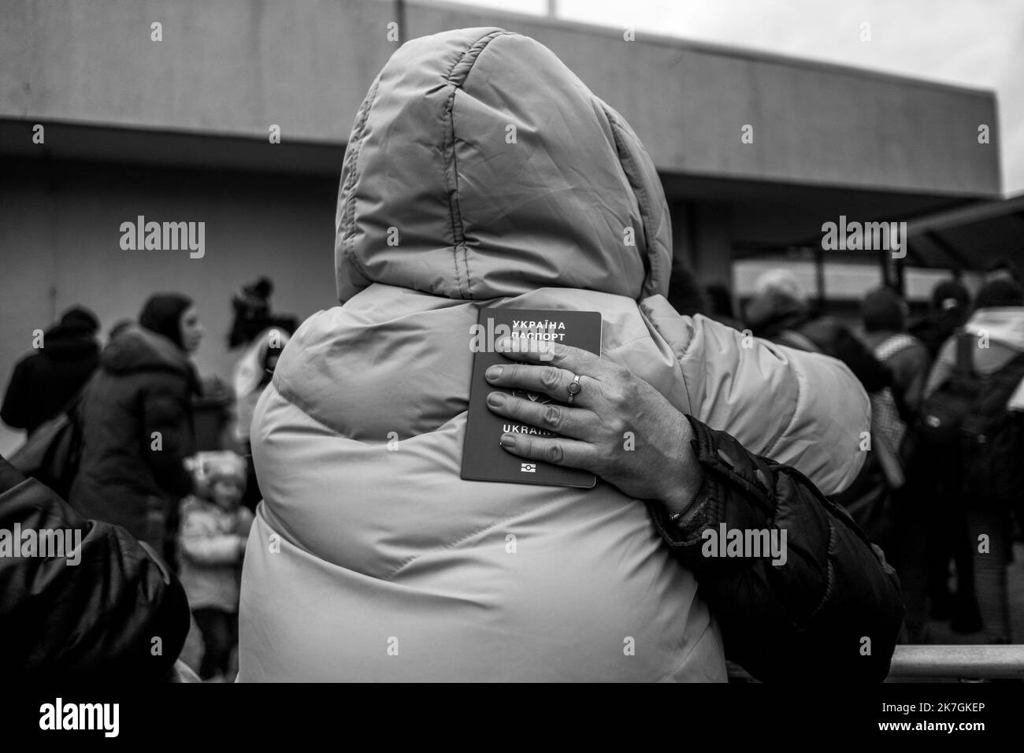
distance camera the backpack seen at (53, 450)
4652mm
